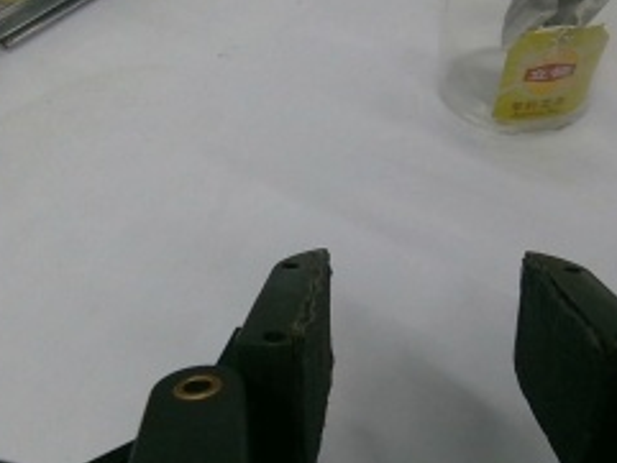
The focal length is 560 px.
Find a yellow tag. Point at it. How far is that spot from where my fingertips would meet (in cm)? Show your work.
Where the fingertips would meet: pixel (424, 311), depth: about 11.2 cm
Yellow tag: pixel (551, 57), depth: about 14.8 cm
Ahead = object depth - fingertip depth = 14.8 - 11.2 = 3.6 cm
Right of the fingertips: about 3.7 cm
Down from the fingertips: about -6.6 cm
Straight-line distance = sqrt(ahead^2 + right^2 + down^2) = sqrt(3.6^2 + 3.7^2 + (-6.6)^2) = 8.4 cm
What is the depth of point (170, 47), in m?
0.201
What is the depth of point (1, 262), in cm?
14.5
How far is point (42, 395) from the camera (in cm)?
12.2
